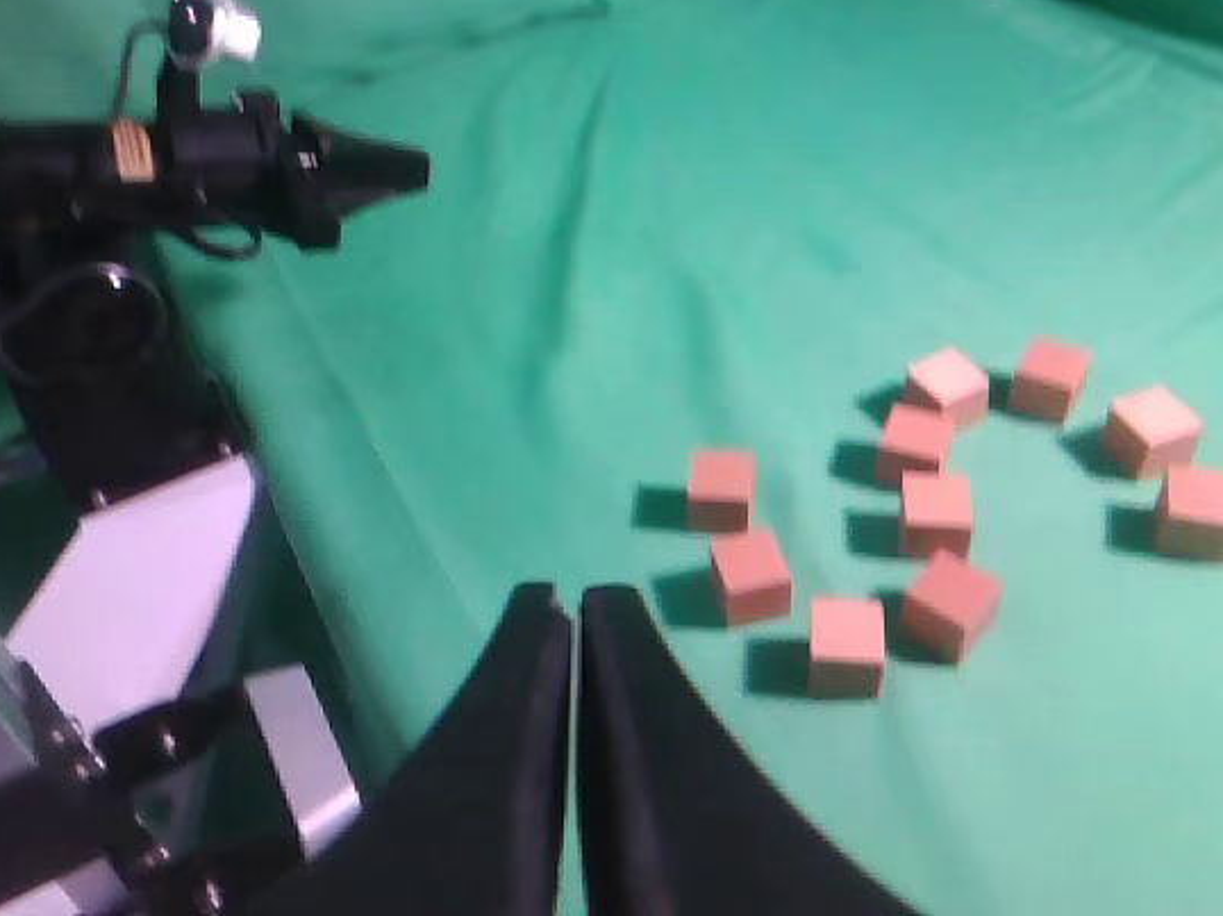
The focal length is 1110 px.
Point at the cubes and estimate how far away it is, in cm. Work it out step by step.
Position in the image: (937, 510)
Endpoints: (901, 514), (971, 514)
Span in pixels = 971 - 901 = 70 px
Real span ≈ 3.0 cm
Distance = focal length * real span / span in pixels = 1110 * 3.0 / 70 = 47.6 cm
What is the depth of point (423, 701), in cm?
49.1
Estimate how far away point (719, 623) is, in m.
0.502
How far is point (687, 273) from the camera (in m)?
0.708
